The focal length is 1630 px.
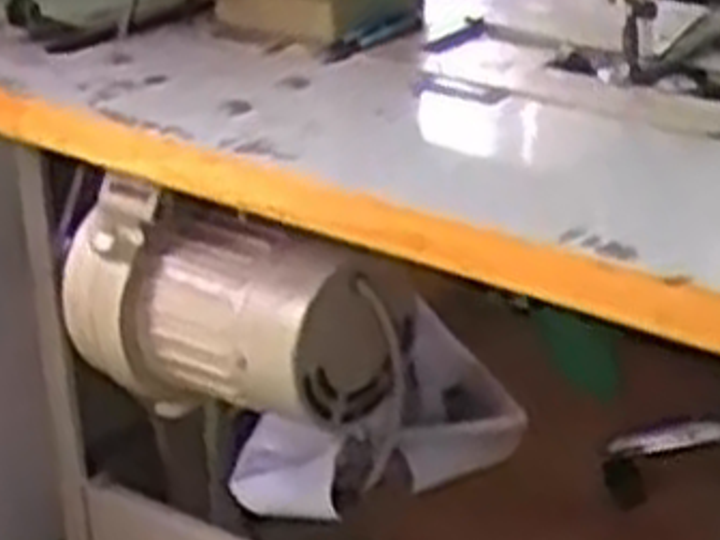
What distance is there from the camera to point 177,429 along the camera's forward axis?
1.606 m

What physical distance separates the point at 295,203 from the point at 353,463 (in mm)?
363

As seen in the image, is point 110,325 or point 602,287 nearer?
point 602,287

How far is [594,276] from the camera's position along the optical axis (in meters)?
0.953

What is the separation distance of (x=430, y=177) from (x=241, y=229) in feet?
0.466

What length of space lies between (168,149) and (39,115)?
91 millimetres

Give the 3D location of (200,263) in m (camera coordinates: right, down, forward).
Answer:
(-0.116, -0.005, 1.215)

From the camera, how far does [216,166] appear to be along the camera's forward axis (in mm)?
1109

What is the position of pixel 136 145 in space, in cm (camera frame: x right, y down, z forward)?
(-15.9, -8.9, 118.2)

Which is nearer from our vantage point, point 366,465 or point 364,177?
point 364,177

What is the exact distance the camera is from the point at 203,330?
1.221 m

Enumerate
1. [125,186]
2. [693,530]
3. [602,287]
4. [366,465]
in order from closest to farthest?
[602,287] → [125,186] → [366,465] → [693,530]

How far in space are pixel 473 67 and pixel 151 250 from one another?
0.336 metres

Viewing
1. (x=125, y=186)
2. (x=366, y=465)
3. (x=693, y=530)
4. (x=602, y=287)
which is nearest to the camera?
(x=602, y=287)

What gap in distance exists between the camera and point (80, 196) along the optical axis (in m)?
1.329

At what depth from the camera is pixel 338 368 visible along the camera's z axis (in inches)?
48.16

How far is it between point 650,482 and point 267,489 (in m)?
0.595

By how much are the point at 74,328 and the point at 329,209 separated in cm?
27.4

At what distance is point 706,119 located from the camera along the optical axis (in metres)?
1.175

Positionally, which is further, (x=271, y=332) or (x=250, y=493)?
(x=250, y=493)

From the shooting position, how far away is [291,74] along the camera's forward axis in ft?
4.127

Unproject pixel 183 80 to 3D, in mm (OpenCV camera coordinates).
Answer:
(-127, -137, 1194)

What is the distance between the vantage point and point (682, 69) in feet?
4.084
